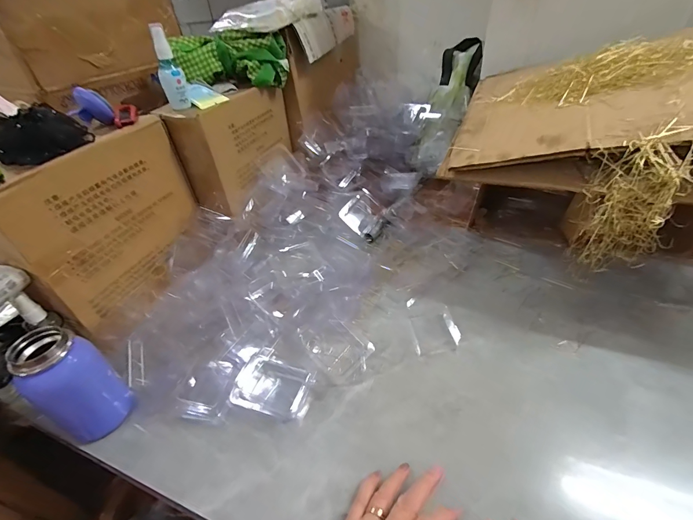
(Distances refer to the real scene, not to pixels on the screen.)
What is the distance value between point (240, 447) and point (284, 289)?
245mm

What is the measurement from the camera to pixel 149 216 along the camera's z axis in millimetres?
581

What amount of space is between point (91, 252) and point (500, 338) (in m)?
0.61

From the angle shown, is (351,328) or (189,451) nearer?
(189,451)

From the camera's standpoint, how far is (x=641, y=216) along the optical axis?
1.340 feet

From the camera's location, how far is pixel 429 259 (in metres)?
0.65

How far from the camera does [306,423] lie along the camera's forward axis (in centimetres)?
41.9

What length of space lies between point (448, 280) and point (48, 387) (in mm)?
566

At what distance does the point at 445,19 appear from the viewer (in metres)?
0.87

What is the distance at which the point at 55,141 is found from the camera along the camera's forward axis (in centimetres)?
45.3

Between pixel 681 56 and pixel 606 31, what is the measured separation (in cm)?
25.7

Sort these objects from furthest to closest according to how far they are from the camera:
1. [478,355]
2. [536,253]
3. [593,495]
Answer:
[536,253] > [478,355] > [593,495]

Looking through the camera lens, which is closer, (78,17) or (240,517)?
(240,517)

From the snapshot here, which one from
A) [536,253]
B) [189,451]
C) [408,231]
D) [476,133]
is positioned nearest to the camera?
[189,451]

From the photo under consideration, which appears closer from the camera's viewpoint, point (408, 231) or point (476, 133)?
point (476, 133)

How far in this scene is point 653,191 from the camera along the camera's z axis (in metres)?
0.39

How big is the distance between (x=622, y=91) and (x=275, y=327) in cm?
59.3

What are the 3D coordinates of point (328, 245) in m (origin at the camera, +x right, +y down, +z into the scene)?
(-0.032, -0.025, 0.605)

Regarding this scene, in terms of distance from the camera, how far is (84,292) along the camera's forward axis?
0.50m

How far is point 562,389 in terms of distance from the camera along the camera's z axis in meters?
0.42

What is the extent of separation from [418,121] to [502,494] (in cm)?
77.5

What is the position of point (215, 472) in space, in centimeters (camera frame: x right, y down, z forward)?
(-14.7, 23.8, 38.6)

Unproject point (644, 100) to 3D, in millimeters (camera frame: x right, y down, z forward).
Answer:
(388, -207, 449)
